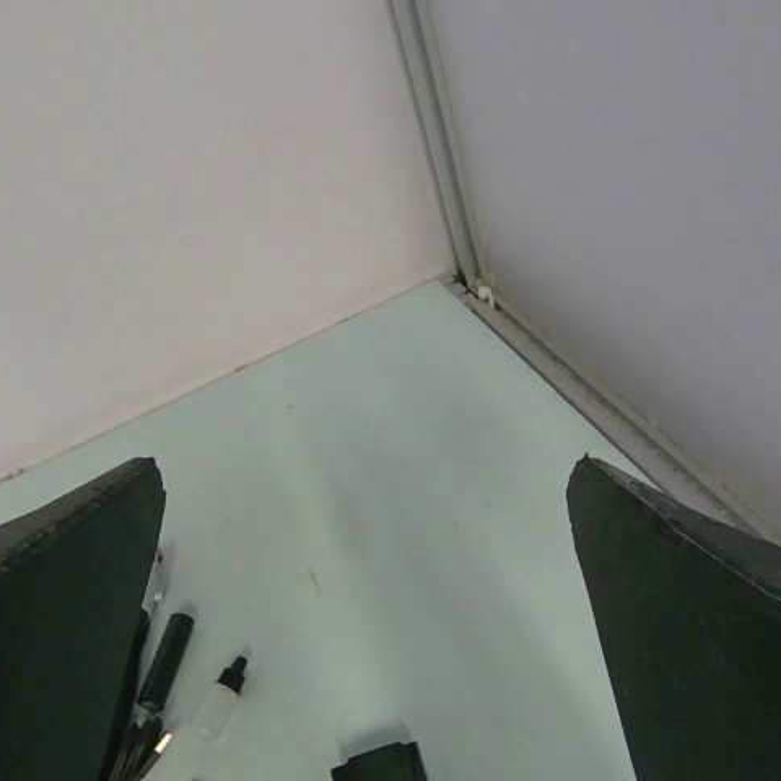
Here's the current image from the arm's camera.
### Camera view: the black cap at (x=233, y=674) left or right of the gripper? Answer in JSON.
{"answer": "left"}

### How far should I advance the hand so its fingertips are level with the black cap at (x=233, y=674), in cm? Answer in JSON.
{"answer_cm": 6.6}

